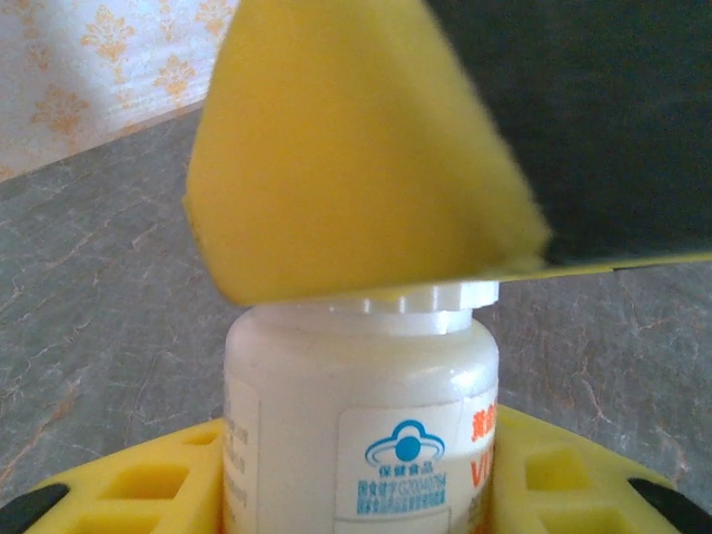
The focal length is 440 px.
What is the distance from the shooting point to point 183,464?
69 mm

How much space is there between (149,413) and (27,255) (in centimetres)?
19.0

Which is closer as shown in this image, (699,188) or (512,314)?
(699,188)

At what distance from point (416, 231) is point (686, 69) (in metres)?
0.020

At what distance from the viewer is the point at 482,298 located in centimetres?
6.6

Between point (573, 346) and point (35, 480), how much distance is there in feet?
1.384

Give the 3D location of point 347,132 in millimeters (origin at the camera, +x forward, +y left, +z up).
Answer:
(35, 0, 11)

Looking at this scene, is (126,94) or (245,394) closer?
(245,394)

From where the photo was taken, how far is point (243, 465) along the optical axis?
61 millimetres

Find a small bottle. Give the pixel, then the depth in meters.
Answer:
(356, 413), 0.056 meters

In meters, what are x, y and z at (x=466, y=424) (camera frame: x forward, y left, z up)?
(0.061, -0.016, -0.022)

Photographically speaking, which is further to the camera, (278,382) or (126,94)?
(126,94)

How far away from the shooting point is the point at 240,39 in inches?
1.62

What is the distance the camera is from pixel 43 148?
1.502 feet

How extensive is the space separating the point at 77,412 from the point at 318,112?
32.8 centimetres

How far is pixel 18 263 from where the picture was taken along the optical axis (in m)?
0.361

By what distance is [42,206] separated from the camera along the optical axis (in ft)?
1.341

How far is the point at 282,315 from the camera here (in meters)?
0.062
